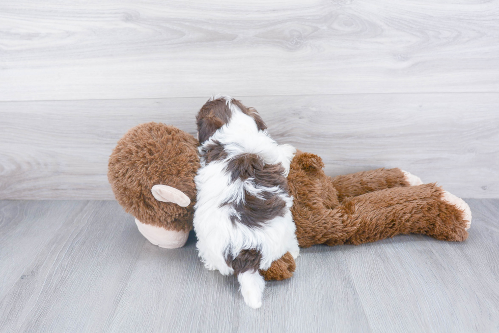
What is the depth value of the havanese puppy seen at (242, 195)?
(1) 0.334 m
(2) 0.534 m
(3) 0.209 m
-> 2
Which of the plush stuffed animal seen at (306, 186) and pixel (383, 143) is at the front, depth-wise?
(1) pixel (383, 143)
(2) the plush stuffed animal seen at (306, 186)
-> 2
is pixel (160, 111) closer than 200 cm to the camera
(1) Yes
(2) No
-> 1
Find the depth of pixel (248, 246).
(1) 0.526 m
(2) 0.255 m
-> 1
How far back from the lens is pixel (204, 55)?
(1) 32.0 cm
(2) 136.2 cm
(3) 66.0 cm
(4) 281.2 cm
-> 3
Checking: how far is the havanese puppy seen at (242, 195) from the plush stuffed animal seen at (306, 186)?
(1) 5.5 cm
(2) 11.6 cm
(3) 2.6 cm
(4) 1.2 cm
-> 2
